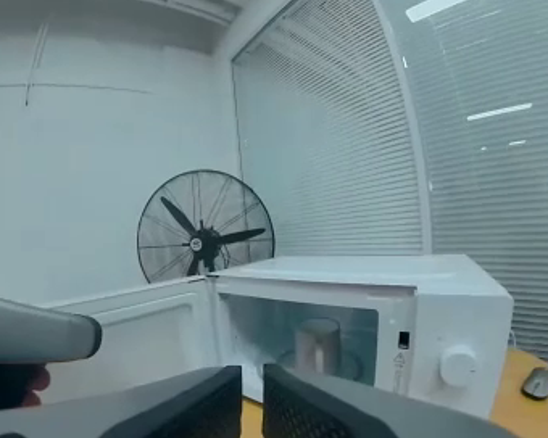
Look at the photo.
Input: Please compare the point at column 294, row 147 and the pale cup at column 318, row 348 and say which is nearer to the camera.
Output: The pale cup at column 318, row 348
Input: Please compare the point at column 71, row 128 and the point at column 353, row 218 and say which is nearer to the camera.
Output: The point at column 353, row 218
Input: Please compare the point at column 269, row 253 and the point at column 377, row 137 and say which is nearer to the camera.
Output: The point at column 377, row 137
Input: The point at column 81, row 290 — depth?
Output: 111.6 centimetres
Input: Depth of the point at column 323, row 119 from the viewer?
Output: 110.9 centimetres
